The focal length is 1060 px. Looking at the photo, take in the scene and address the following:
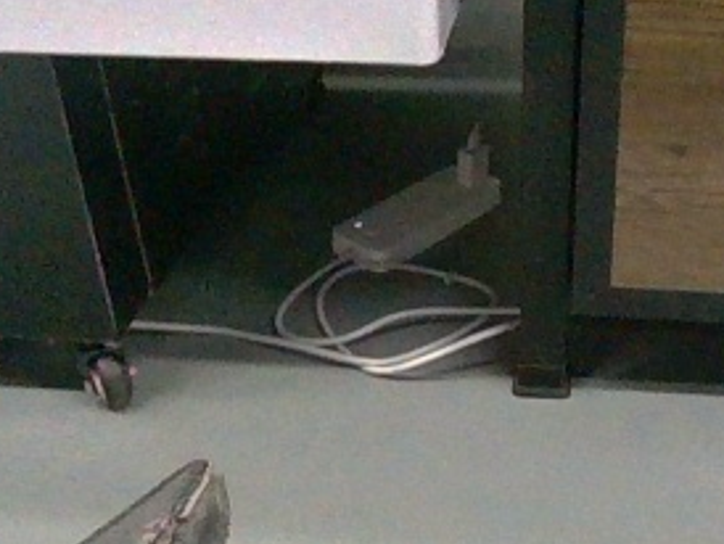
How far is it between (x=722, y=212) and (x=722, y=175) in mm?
34

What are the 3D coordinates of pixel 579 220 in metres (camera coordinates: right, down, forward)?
(0.177, -0.042, 0.845)

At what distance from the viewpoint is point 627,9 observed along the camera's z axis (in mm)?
753

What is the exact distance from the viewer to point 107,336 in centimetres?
98.0

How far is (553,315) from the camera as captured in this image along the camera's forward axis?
88.4 centimetres

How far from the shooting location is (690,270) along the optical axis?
860 mm

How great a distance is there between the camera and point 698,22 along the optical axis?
0.747 metres

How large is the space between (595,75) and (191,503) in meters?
0.732

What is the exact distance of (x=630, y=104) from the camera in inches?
31.24

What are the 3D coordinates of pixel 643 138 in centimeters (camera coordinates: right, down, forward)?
(22.0, -10.5, 80.7)

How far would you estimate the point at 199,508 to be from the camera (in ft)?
0.314

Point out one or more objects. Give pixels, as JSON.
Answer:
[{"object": "pale grey floor", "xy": [632, 510]}]

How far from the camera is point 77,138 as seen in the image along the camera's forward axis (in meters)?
0.898

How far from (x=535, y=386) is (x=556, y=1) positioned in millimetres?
345
